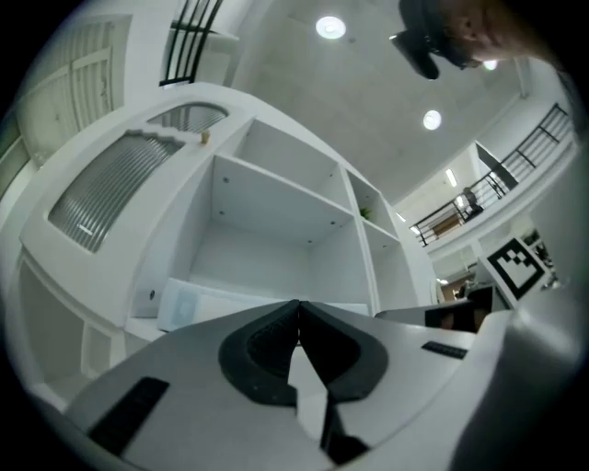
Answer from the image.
- Could you estimate how far the spot at pixel column 274, row 109 is from the camera?
- 1457 millimetres.
- distance from camera to the spot at pixel column 312, row 295?
- 447 millimetres.
- I want the one farther from the camera, the spot at pixel column 228, row 209 or the spot at pixel column 294, row 262.
- The spot at pixel column 294, row 262.
